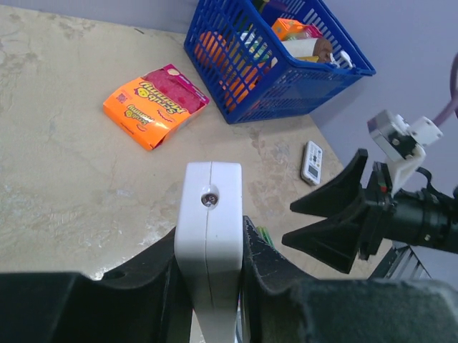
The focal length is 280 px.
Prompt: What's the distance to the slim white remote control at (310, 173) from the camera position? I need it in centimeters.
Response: ~64.6 centimeters

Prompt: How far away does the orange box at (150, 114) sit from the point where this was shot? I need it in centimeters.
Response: ~43.8 centimeters

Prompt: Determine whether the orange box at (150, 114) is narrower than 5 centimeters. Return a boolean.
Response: false

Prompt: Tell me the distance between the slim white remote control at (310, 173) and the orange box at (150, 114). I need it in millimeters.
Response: ~384 millimeters

